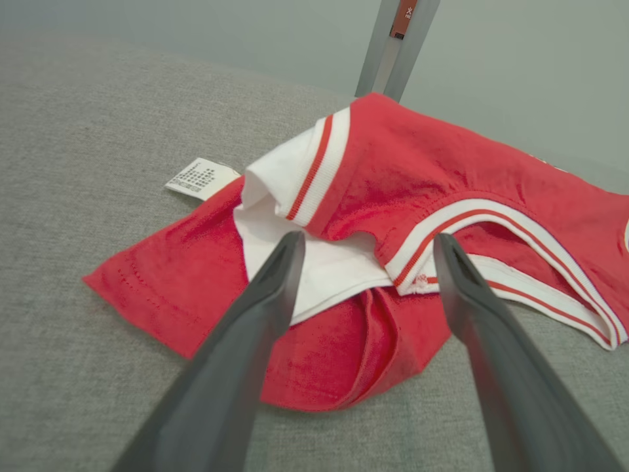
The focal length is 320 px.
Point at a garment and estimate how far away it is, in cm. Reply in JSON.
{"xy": [463, 197], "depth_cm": 18.9}
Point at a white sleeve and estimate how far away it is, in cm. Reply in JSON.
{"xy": [325, 262], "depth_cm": 15.3}
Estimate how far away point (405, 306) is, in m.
0.16
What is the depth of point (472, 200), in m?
0.19
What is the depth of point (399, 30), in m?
0.60
